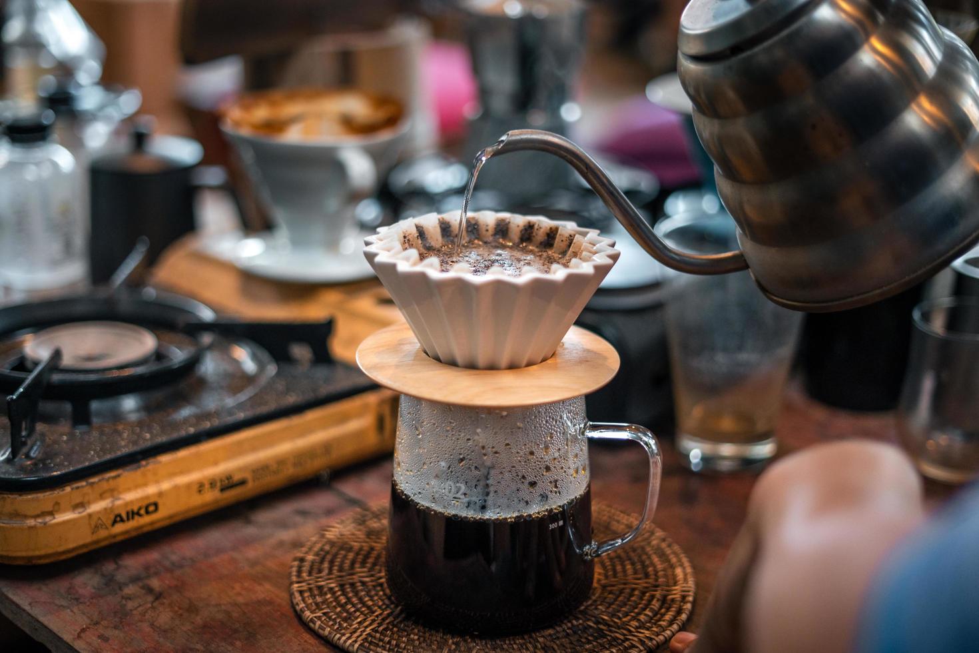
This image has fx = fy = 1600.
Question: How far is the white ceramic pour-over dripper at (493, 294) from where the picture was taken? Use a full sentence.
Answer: Measured from the camera, the white ceramic pour-over dripper at (493, 294) is 0.688 m away.

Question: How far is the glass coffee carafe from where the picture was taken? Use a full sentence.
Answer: Measured from the camera, the glass coffee carafe is 0.709 m away.

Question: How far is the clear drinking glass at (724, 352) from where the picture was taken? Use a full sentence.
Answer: Measured from the camera, the clear drinking glass at (724, 352) is 0.896 m away.

